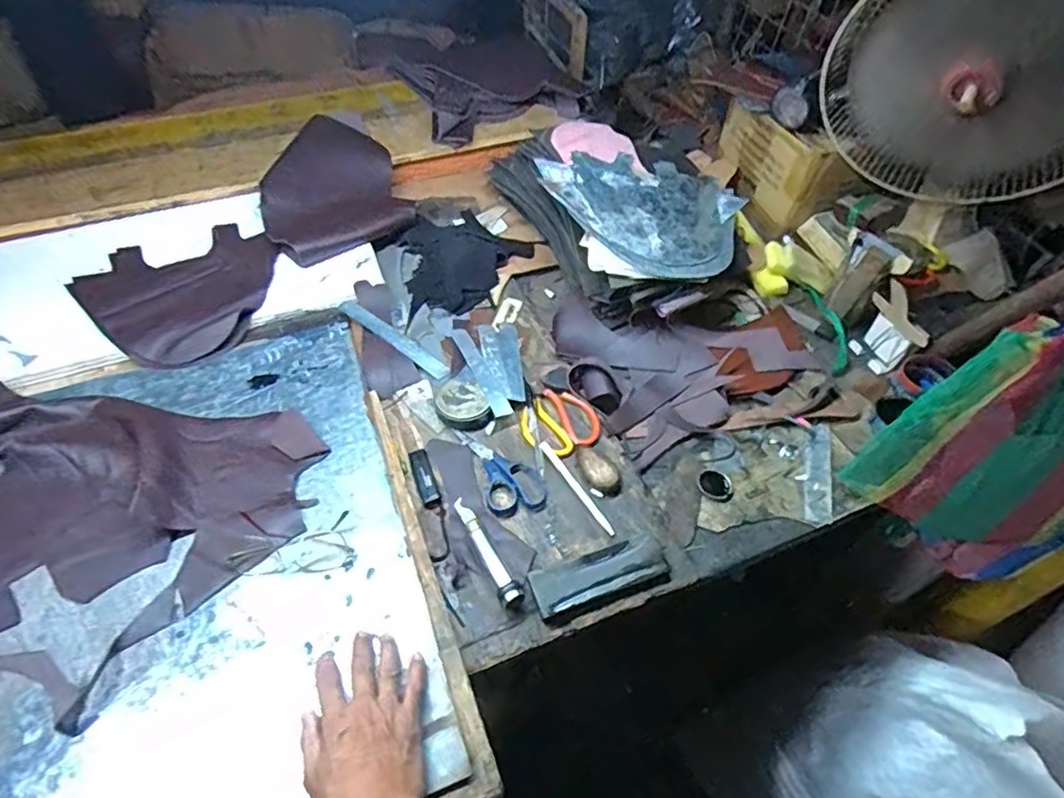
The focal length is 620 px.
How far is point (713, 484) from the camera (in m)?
0.776
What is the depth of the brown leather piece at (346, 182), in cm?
105.2
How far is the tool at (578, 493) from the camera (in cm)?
74.9
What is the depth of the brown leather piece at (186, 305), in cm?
94.5
